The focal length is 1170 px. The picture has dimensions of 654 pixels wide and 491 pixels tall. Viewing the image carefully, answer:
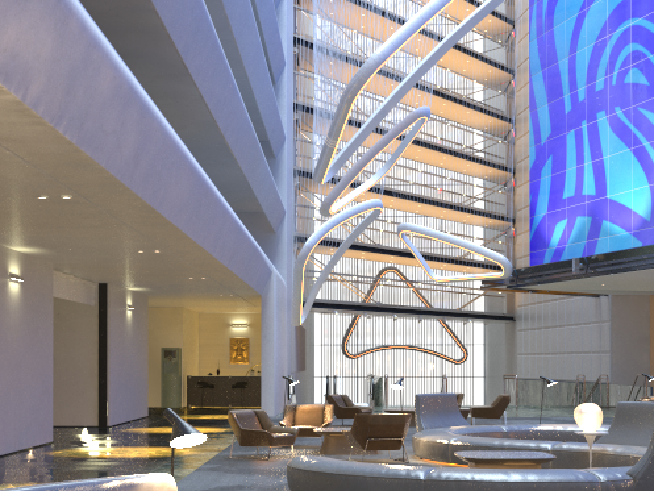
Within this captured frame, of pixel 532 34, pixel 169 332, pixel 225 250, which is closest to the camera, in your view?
pixel 225 250

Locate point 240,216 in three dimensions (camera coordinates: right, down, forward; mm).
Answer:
(-3010, -981, 40470)

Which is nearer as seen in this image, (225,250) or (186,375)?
(225,250)

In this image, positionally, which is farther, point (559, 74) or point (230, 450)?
point (559, 74)

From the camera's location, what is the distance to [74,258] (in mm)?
21481

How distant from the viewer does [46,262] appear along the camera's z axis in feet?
71.7

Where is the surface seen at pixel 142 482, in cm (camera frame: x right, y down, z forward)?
(-86, 110, 534)

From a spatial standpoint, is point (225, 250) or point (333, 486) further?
point (225, 250)

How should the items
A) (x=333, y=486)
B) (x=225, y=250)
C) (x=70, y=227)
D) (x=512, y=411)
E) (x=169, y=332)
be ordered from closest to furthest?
(x=333, y=486)
(x=70, y=227)
(x=225, y=250)
(x=512, y=411)
(x=169, y=332)

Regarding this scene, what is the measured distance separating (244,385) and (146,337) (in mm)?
6695

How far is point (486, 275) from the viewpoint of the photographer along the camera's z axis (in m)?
39.9

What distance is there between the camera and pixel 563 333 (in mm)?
52815

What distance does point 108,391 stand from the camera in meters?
27.5

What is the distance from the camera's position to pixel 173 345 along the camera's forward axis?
40061 mm

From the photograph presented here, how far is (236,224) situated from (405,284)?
3081 cm

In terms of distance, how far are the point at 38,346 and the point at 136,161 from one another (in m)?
9.42

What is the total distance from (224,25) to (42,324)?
29.5 ft

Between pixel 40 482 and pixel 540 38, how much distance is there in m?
31.9

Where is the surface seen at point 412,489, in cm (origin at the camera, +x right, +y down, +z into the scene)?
(87, 248, 1177)

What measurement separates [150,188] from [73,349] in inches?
572

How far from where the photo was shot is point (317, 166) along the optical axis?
2906cm

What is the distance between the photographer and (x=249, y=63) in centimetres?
2856

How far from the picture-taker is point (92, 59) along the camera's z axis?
9.86m
